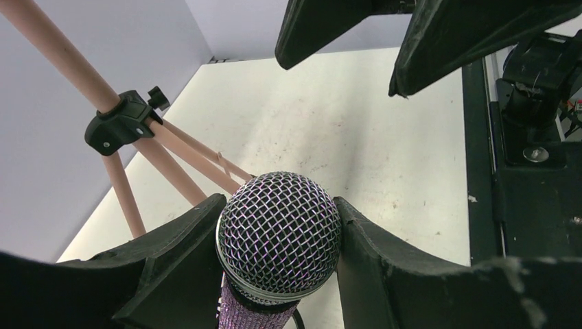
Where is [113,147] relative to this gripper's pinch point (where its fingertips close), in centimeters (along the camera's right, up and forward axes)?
(-14.2, 3.4, 9.7)

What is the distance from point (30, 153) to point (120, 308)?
638 millimetres

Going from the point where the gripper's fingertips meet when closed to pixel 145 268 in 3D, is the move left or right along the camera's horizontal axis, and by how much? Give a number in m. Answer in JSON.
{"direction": "left", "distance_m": 0.027}

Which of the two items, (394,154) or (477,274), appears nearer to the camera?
(477,274)

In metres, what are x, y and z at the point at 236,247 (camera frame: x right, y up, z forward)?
(-0.018, -0.027, 0.101)

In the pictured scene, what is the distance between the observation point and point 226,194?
55.6 cm

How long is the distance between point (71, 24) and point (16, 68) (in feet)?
0.450

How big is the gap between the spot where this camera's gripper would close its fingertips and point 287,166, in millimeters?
408

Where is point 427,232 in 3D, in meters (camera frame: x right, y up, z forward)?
(0.191, -0.090, 0.410)

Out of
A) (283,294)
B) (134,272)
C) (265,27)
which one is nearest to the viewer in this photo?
(134,272)

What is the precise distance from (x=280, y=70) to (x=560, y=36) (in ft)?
1.801

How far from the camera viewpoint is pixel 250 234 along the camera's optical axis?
100 millimetres

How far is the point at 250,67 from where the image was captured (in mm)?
821

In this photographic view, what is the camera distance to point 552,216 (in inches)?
14.78

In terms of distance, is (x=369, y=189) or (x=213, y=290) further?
(x=369, y=189)

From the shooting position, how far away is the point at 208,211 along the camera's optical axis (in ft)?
0.383

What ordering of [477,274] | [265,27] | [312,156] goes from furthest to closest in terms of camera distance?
[265,27], [312,156], [477,274]

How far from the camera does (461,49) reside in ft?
0.364

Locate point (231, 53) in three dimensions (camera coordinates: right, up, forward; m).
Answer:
(-0.181, 0.359, 0.928)

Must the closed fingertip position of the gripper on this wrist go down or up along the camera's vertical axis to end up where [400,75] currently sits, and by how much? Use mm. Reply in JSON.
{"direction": "up", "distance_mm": 50}

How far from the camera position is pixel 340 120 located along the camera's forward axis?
1.946ft

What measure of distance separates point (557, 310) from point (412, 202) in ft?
1.459

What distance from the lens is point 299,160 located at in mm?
559

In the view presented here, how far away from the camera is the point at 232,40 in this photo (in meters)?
0.888

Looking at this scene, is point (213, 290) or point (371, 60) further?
point (371, 60)

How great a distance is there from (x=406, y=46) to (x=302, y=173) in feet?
1.430

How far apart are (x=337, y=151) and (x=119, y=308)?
50.8 cm
